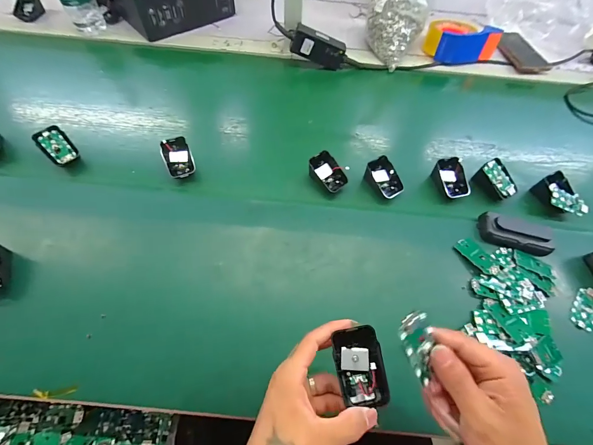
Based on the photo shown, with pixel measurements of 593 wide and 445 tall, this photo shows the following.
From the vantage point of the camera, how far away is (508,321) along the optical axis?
0.394m

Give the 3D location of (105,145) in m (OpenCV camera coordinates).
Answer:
(-0.341, -0.139, 0.527)

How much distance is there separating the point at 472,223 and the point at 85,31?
931 mm

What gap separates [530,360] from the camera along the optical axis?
37.6 cm

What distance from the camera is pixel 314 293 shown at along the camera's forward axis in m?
0.429

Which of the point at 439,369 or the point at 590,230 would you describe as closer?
the point at 439,369

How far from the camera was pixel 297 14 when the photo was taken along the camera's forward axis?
61.5cm

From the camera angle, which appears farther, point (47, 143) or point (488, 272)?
point (47, 143)

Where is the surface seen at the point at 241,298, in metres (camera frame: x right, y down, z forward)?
(-0.079, 0.109, 0.419)

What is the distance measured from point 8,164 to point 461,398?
28.65 inches

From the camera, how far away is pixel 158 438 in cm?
41.3

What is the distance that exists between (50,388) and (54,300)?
0.105 meters

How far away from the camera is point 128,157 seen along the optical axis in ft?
1.713

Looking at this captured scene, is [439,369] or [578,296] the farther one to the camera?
[578,296]

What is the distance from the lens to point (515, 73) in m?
0.734

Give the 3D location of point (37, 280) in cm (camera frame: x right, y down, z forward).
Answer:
(-34.8, 7.8, 39.5)

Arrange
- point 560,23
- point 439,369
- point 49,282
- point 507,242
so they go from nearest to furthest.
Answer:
point 439,369 → point 49,282 → point 507,242 → point 560,23

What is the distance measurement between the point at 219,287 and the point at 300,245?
0.133 m

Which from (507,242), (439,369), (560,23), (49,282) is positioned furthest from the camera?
(560,23)

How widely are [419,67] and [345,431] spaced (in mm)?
725

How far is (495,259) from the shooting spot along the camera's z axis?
44.6 centimetres

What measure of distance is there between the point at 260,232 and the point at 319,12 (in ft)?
2.254

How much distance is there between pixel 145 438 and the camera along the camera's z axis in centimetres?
41.5
